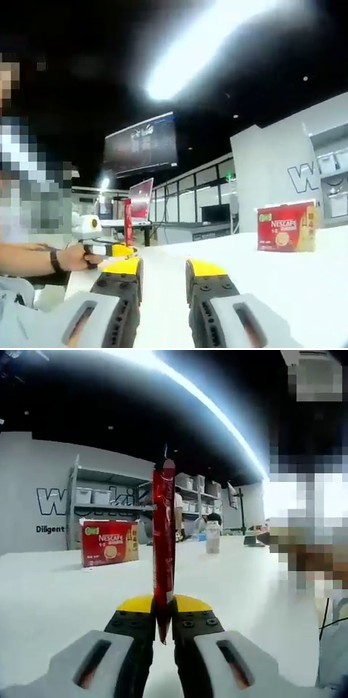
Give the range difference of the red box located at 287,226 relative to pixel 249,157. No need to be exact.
-2.4 m
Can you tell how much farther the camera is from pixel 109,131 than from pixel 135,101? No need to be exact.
0.7 m
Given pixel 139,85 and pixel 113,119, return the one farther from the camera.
pixel 113,119
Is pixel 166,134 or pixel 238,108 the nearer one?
pixel 166,134
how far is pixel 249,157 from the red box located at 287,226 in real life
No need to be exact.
2.7 m
